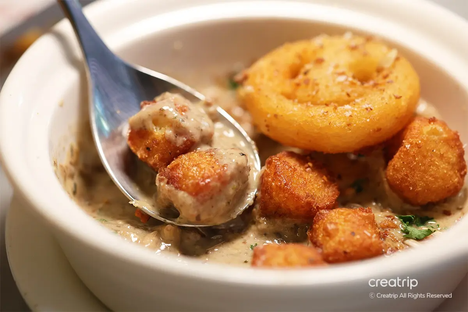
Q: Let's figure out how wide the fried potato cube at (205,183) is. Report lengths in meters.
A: Approximately 0.025 m.
